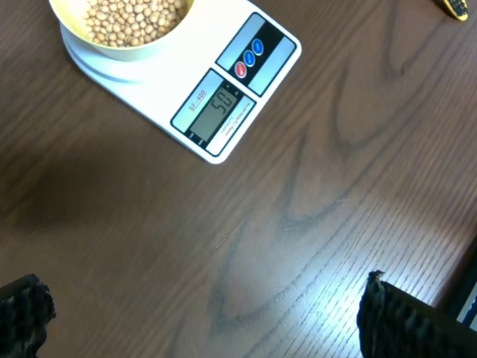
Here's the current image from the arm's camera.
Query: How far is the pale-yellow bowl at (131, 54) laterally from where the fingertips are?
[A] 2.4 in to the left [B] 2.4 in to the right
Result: [A] 2.4 in to the left
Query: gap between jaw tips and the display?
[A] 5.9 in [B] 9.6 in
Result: [B] 9.6 in
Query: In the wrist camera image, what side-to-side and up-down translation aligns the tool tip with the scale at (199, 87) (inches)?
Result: 0.3 in to the left and 0.6 in up
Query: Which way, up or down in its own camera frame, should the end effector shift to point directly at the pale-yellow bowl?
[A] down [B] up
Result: [B] up
